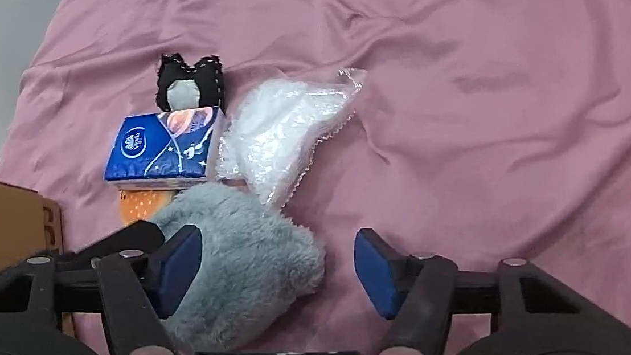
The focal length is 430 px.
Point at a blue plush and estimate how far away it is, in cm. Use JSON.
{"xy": [261, 262], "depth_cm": 17.1}
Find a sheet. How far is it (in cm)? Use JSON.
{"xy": [539, 113], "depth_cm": 16.8}
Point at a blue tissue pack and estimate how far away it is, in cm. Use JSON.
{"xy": [159, 149], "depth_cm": 24.9}
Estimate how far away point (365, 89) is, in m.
0.224
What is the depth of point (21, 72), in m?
1.300
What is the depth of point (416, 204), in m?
0.176
